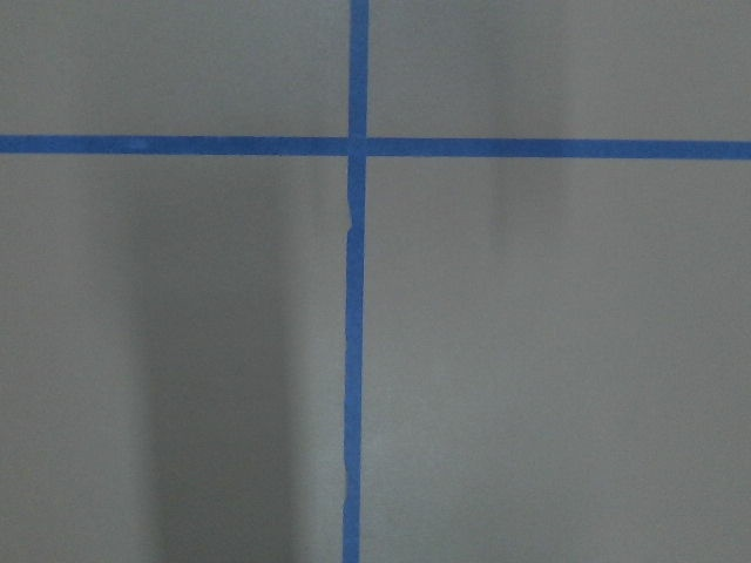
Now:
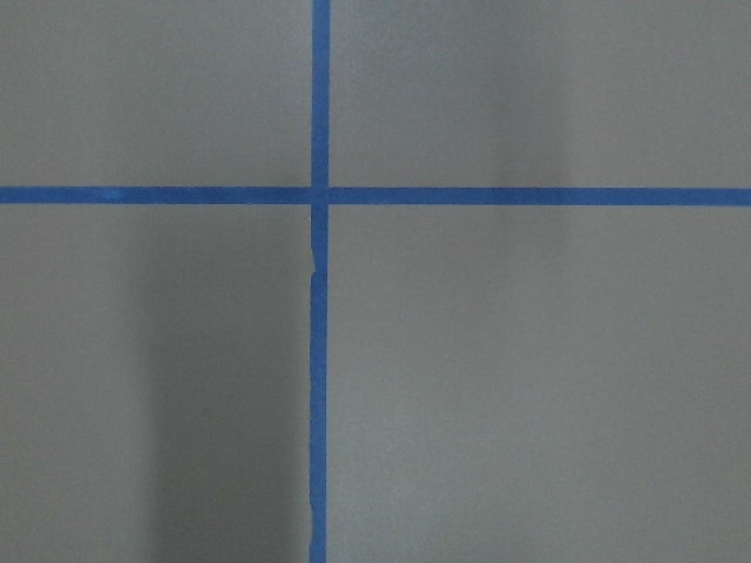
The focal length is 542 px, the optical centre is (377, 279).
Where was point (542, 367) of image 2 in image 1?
[585, 328]
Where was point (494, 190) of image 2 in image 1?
[541, 142]
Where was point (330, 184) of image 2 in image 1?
[368, 134]
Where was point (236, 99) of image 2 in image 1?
[268, 41]
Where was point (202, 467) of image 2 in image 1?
[235, 427]
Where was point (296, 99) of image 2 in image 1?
[332, 42]
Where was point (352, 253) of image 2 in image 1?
[391, 209]
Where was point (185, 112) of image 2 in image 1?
[214, 55]
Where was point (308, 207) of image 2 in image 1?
[344, 158]
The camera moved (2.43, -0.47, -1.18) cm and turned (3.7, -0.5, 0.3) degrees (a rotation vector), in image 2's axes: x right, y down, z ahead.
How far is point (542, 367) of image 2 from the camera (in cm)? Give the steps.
In image 1: (585, 328)
Lens distortion: small
Corrected for the turn = (585, 328) rotated by (-3.7, 0.5, -0.3) degrees = (592, 363)
Shift in x = 592 - 542 = 50 px
Pixels from centre = 592 - 377 = 215 px
Depth = (focal length × move right - pixels from centre × move ahead) / shift = (542 × 2.43 - 215 × (-1.18)) / 50 = (1317.06 - (-253.7)) / 50 = 1570.76 / 50 = 31.4 cm
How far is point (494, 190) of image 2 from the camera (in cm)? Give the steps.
In image 1: (541, 142)
Lens distortion: small
Corrected for the turn = (541, 142) rotated by (-3.7, 0.5, -0.3) degrees = (543, 178)
Shift in x = 543 - 494 = 49 px
Pixels from centre = 543 - 377 = 166 px
Depth = (focal length × move right - pixels from centre × move ahead) / shift = (542 × 2.43 - 166 × (-1.18)) / 49 = (1317.06 - (-195.88)) / 49 = 1512.94 / 49 = 30.9 cm
